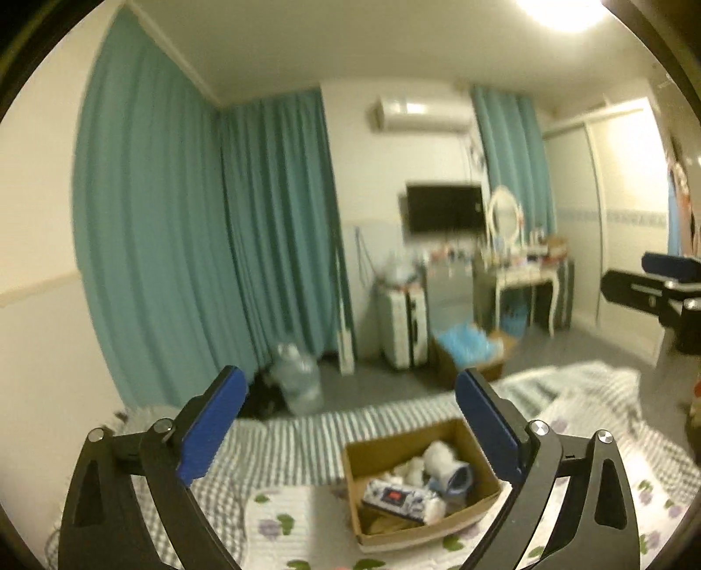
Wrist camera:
<question>Point <309, 233> — depth, in meters? Answer in JSON.</question>
<answer>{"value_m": 2.08}</answer>
<question>Which one is deeper in the image, point <179, 211> or point <291, 160>? Answer in JSON.</question>
<answer>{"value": "point <291, 160>"}</answer>
<question>I wonder if point <143, 283> is further away from the camera than point <531, 326>. Answer in JSON.</question>
<answer>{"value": false}</answer>
<question>distance camera point <218, 283>
Give it in meters. Answer in JSON.</question>
<answer>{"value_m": 1.64}</answer>
